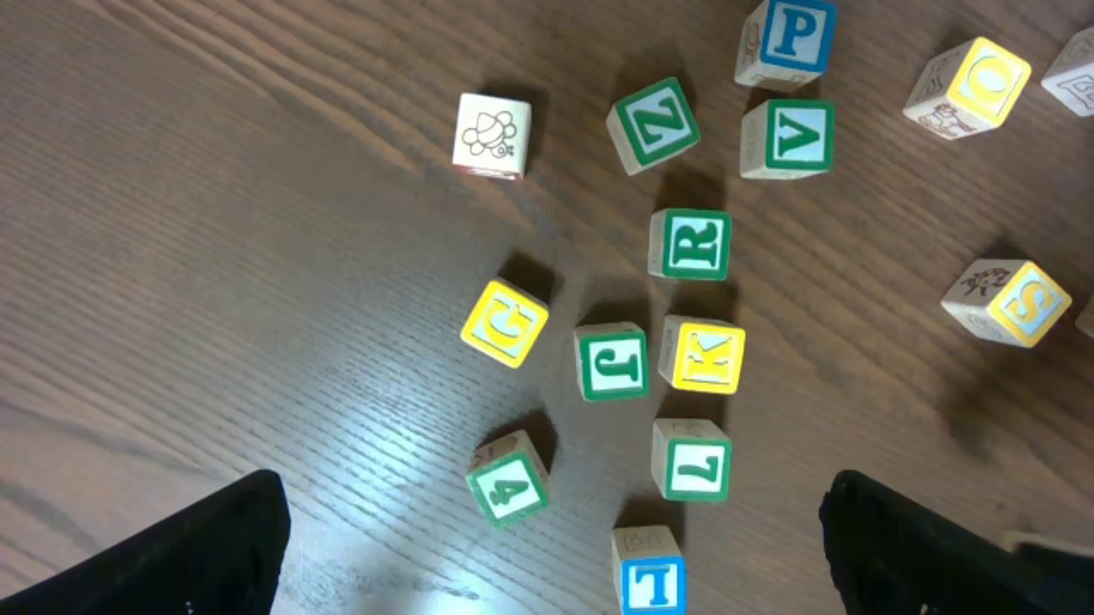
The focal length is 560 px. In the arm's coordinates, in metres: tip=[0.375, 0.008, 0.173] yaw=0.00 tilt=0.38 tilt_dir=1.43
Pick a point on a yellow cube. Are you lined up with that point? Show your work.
Yellow cube: at (506, 318)
Spot straight below the gripper: (528, 356)
Offset right in the picture ≈ -0.010 m
Offset up in the picture ≈ 0.017 m
Picture right, in the arm's axes = (cos(yaw), sin(yaw)) = (cos(0.00), sin(0.00)) = (1.000, 0.000)
Picture up, in the arm's axes = (-sin(yaw), cos(yaw)) = (0.000, 1.000)
Move = offset right × picture right + offset up × picture up = -0.010 × (1.000, 0.000) + 0.017 × (0.000, 1.000) = (-0.010, 0.017) m
Target = tip + move = (0.375, 0.008) + (-0.010, 0.017) = (0.365, 0.025) m
Distance to move = √((-0.010)² + 0.017²) = 0.01972 m
Lined up (within 0.02 m)? 0.01972 < 0.02, so yes
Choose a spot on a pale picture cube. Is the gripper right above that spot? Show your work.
Pale picture cube: at (491, 118)
Spot straight below the gripper: (528, 356)
Offset right in the picture ≈ -0.017 m
Offset up in the picture ≈ 0.102 m
Picture right, in the arm's axes = (cos(yaw), sin(yaw)) = (cos(0.00), sin(0.00)) = (1.000, 0.000)
Picture up, in the arm's axes = (-sin(yaw), cos(yaw)) = (0.000, 1.000)
Move = offset right × picture right + offset up × picture up = -0.017 × (1.000, 0.000) + 0.102 × (0.000, 1.000) = (-0.017, 0.102) m
Target = tip + move = (0.375, 0.008) + (-0.017, 0.102) = (0.358, 0.110) m
Distance to move = √((-0.017)² + 0.102²) = 0.103 m
Lined up (within 0.02 m)? 0.103 ≥ 0.02, so no
